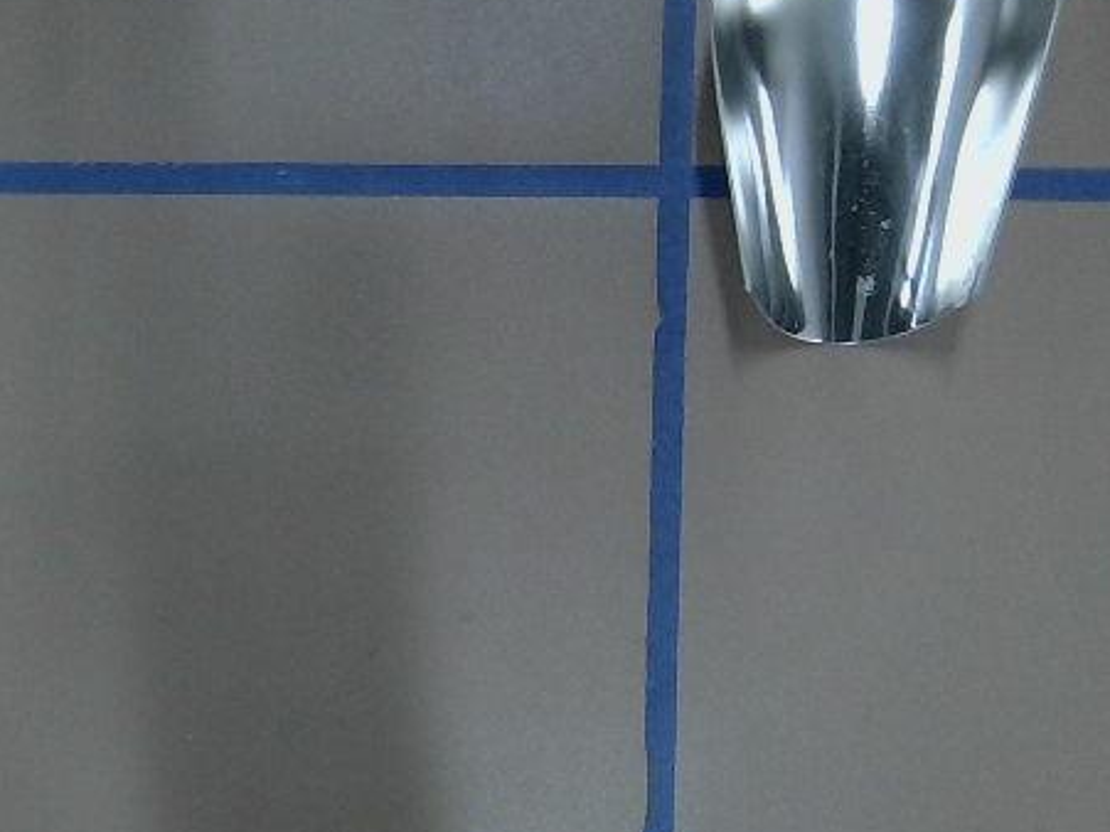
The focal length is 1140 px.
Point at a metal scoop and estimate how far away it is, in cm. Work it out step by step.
Position in the image: (879, 99)
Endpoints: (722, 134), (1025, 134)
Size in pixels = 1025 - 722 = 303 px
Actual size ≈ 8.4 cm
Depth = focal length · actual size / size in pixels = 1140 · 8.4 / 303 = 31.6 cm
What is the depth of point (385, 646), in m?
0.366
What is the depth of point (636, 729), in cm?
36.4
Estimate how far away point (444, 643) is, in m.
0.365
